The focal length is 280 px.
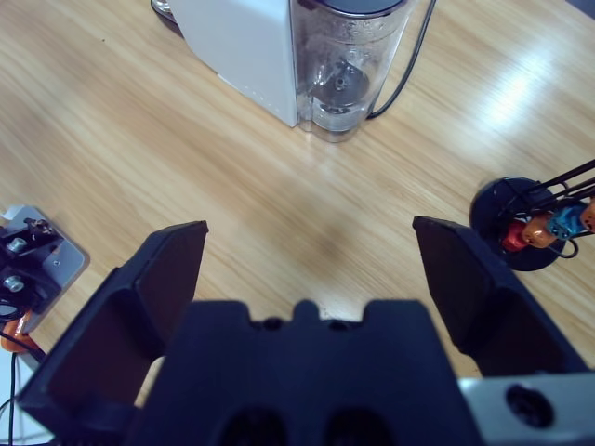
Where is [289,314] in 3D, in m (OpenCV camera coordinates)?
(-0.017, 0.087, 0.307)

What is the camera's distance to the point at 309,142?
13.51 inches

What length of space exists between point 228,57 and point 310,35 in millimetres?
138

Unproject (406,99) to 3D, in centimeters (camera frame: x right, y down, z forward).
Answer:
(13.0, -17.4, 35.2)

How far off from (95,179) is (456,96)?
464 millimetres

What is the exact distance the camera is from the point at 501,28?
0.37 meters

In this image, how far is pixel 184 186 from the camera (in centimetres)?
33.4

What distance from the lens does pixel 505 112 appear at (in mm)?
348

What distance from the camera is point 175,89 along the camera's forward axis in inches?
14.08

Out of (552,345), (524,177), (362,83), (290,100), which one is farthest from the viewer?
(524,177)

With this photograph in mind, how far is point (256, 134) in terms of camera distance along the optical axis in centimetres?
34.5

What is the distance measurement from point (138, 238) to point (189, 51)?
258 mm

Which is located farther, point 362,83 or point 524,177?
point 524,177

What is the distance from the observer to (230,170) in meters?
0.34

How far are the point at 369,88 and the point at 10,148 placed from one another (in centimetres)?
45.4

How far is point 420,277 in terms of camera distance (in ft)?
1.02

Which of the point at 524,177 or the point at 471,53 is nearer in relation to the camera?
the point at 524,177

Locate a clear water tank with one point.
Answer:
[349, 75]
